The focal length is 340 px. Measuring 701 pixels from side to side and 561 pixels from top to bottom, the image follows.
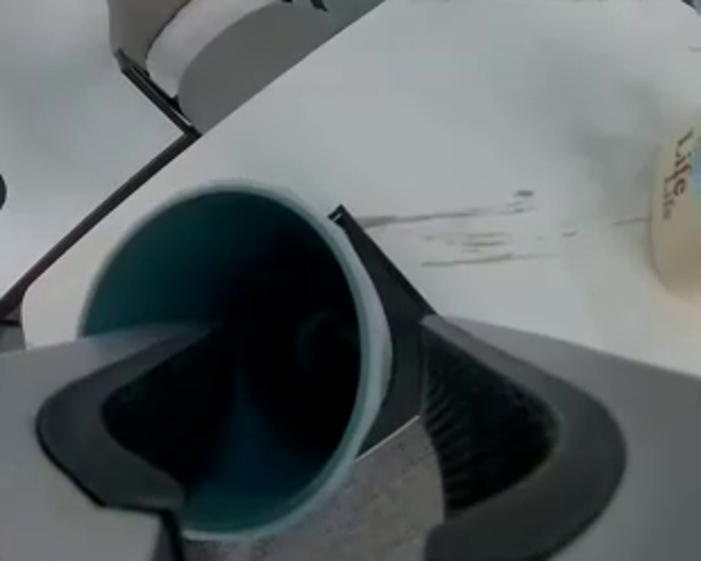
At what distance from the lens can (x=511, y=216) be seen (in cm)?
20.4

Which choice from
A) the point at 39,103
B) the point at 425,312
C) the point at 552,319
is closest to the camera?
the point at 425,312

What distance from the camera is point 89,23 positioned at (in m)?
0.588

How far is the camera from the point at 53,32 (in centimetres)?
54.7

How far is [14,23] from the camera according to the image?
46.1 centimetres

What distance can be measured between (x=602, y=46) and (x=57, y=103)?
1290mm

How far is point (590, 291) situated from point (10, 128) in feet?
4.476

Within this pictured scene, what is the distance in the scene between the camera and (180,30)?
745 millimetres

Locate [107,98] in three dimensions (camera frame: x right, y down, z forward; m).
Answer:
(-0.797, -0.526, 0.824)

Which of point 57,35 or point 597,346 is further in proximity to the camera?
point 57,35

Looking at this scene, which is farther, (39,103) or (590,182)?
(39,103)

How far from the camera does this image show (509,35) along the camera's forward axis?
218mm

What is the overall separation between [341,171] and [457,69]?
0.125 m

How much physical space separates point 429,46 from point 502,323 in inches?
8.60

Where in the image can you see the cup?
(241, 353)

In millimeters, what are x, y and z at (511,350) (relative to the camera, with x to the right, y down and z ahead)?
(46, 22, 100)

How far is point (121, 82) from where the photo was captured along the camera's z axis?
80.5 cm

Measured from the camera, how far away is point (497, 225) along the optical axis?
0.672 ft
